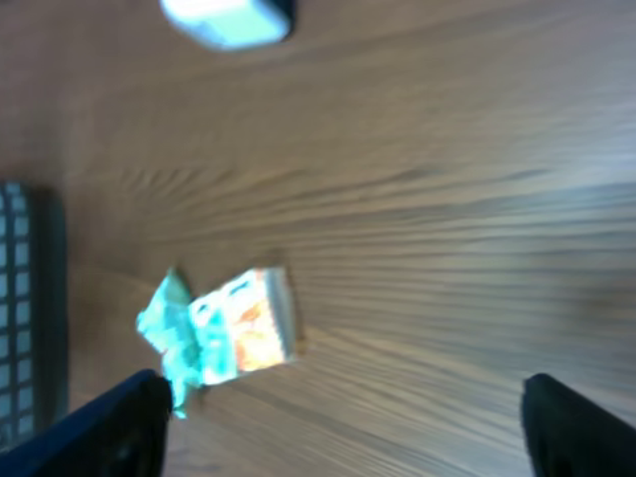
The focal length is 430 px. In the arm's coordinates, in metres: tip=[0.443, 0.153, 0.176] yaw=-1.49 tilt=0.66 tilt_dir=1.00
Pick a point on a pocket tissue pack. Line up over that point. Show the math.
Pocket tissue pack: at (221, 335)
Going straight down, the gripper lands at: (522, 286)
Error right in the image ≈ -0.227 m
Error up in the image ≈ -0.059 m
Image right, in the arm's axes = (cos(yaw), sin(yaw)) = (cos(-1.49), sin(-1.49)) = (0.081, -0.997)
Image up, in the arm's axes = (-sin(yaw), cos(yaw)) = (0.997, 0.081)
Move = error right × image right + error up × image up = -0.227 × (0.081, -0.997) + (-0.059) × (0.997, 0.081) = (-0.077, 0.222) m
Goal = tip + move = (0.443, 0.153) + (-0.077, 0.222) = (0.366, 0.375) m
Length of the move = √((-0.077)² + 0.222²) = 0.235 m
Lined up to begin with (within 0.02 m)? 0.235 ≥ 0.02, so no
